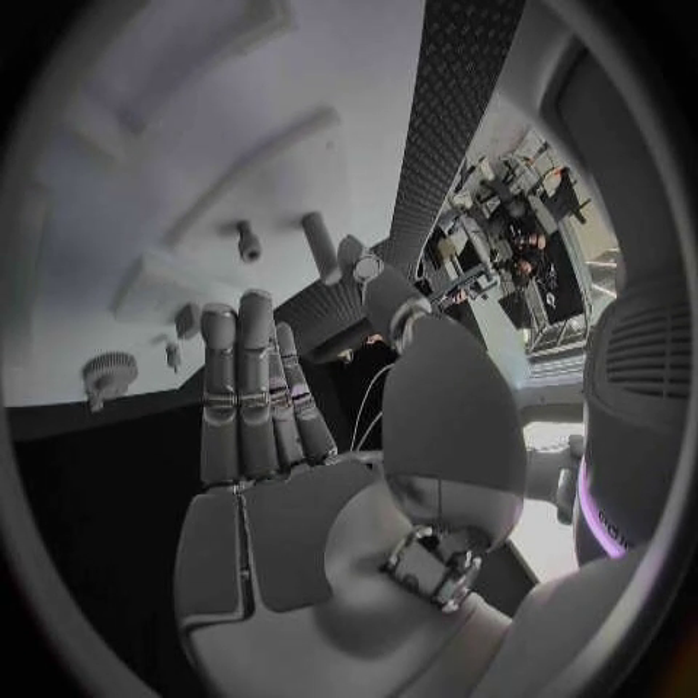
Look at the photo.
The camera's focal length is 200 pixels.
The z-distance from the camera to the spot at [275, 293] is 20.5 cm.
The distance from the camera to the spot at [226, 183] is 7.3 cm.
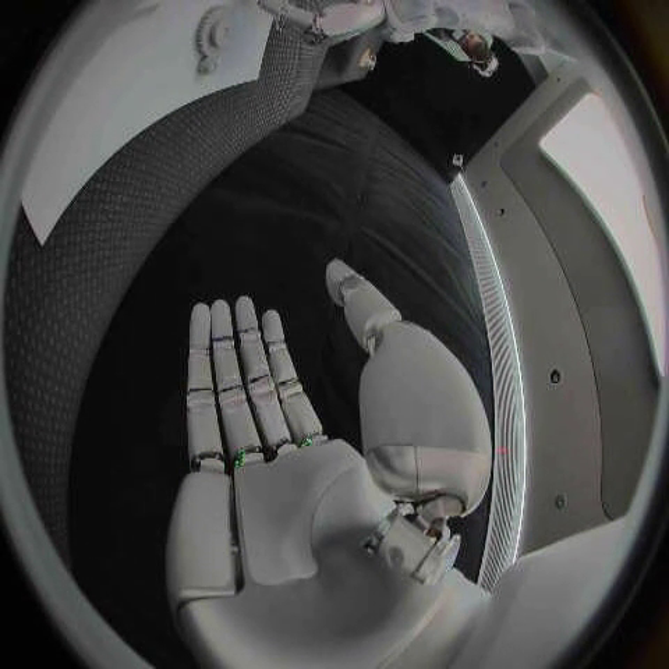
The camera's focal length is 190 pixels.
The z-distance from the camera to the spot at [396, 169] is 134.2 cm.
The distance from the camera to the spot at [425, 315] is 86.2 cm.
